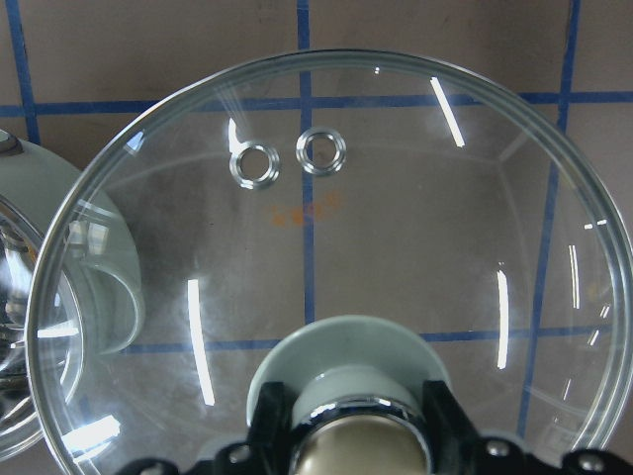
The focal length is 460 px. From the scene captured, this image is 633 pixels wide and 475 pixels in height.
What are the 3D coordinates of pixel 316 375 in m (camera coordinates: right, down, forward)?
(-0.002, 0.046, 0.149)

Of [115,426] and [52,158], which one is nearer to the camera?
[115,426]

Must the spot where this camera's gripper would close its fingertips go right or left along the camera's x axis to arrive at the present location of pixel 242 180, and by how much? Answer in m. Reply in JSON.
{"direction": "left", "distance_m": 0.047}

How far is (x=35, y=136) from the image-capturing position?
1.327ft

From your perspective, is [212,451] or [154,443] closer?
[154,443]

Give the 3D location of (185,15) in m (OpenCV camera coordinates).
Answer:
(-0.115, -0.184, 0.383)

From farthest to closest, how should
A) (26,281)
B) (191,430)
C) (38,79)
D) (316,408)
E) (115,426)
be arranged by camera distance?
(38,79), (26,281), (191,430), (115,426), (316,408)

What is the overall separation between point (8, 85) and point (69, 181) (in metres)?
0.117

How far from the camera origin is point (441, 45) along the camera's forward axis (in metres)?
0.399

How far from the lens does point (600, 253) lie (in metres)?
0.151

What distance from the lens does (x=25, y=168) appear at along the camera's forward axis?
33.2cm

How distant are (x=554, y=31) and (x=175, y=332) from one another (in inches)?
15.73

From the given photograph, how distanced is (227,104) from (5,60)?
1.128 ft

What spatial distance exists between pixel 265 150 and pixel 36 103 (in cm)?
30.6

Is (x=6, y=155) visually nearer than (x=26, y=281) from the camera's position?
Yes

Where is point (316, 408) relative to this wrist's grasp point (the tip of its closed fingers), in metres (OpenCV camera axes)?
(-0.013, -0.010, -0.028)

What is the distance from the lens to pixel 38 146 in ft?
1.213

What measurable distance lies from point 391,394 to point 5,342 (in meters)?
0.367

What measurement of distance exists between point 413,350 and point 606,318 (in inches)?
2.70

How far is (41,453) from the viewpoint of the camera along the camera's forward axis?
19.32 inches

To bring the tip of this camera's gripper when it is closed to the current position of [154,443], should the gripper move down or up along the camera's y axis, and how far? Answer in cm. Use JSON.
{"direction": "down", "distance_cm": 2.8}

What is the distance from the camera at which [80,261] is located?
0.564ft

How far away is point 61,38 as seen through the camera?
1.259 ft

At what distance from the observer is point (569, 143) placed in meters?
0.145

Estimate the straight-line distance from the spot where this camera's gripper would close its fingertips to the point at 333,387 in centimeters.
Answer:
2.7

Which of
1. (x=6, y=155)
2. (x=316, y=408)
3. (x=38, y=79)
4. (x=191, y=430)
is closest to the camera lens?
(x=316, y=408)

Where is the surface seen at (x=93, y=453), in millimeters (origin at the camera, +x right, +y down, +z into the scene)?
(-88, 84, 174)
